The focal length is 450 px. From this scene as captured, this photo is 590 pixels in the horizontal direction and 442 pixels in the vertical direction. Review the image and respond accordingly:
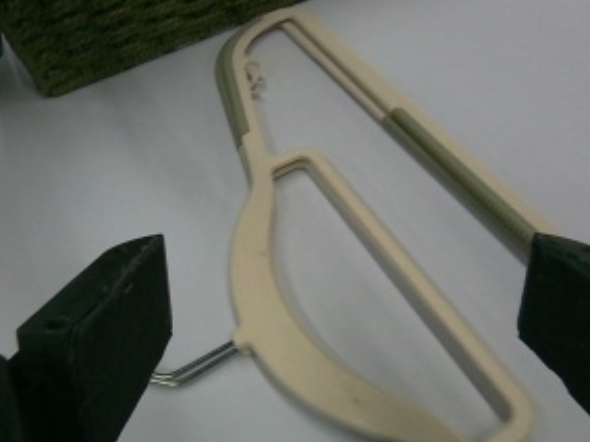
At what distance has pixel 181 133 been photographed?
0.26 metres

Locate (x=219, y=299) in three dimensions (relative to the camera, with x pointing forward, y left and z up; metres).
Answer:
(0.188, 0.031, -0.033)

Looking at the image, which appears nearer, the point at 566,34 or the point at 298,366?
the point at 298,366

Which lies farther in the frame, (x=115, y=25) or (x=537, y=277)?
(x=115, y=25)

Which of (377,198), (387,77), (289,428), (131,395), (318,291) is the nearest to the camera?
(131,395)

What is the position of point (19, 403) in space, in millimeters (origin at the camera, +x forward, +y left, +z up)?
(64, 39, -26)

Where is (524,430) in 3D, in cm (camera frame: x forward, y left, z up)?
(14.4, -7.5, -6.9)

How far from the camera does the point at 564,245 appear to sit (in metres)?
0.09

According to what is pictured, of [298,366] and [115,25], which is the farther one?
[115,25]

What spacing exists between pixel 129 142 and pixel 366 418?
192 mm

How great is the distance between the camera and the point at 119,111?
0.900 feet

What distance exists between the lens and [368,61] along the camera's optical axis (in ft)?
0.92

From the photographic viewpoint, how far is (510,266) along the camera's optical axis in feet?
0.60

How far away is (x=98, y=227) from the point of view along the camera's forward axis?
0.22 m

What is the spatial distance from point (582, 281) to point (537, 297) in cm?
1.3

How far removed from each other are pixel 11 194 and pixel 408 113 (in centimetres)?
21.5

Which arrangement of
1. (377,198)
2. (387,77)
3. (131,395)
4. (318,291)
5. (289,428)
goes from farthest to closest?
(387,77)
(377,198)
(318,291)
(289,428)
(131,395)

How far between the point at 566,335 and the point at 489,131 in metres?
0.17

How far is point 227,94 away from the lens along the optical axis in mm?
266

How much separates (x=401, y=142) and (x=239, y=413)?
0.15m

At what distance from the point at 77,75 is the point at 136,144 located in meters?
0.07

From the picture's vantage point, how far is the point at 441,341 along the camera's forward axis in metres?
0.17

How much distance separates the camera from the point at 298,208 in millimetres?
214
